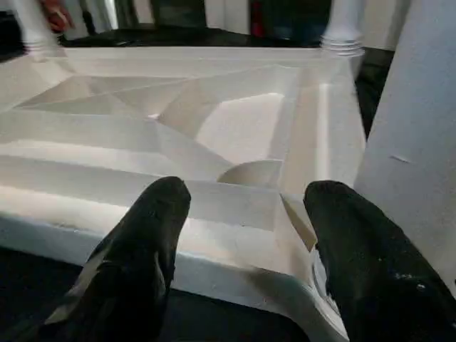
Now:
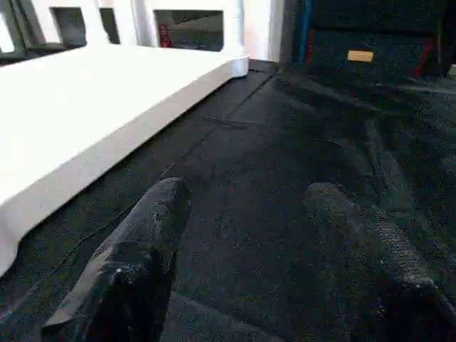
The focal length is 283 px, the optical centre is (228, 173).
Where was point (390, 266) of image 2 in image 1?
on the gripper
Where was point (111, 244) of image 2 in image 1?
on the gripper
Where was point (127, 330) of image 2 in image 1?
on the gripper
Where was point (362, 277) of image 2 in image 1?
on the gripper
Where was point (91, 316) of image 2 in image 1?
on the gripper
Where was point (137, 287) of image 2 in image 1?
on the gripper
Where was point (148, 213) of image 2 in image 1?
on the gripper
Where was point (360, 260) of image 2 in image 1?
on the gripper
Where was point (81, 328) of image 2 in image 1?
on the gripper
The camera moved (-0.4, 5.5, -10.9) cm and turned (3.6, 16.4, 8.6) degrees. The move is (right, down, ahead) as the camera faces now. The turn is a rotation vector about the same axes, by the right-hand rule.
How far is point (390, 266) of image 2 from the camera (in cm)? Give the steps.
Same point in image 1: it moves with the camera, so can't triangulate
Depth ≈ 6.4 cm
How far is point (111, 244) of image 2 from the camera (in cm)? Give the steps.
Same point in image 1: it moves with the camera, so can't triangulate
Depth ≈ 6.9 cm
